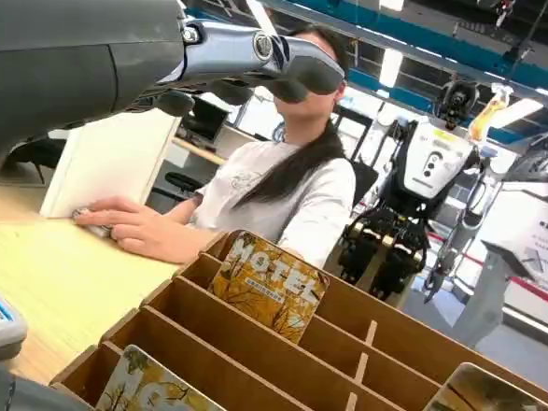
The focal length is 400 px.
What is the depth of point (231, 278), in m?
0.21
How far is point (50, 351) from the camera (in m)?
0.27
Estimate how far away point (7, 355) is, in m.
0.24
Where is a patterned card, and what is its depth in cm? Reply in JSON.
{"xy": [264, 282], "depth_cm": 20.9}
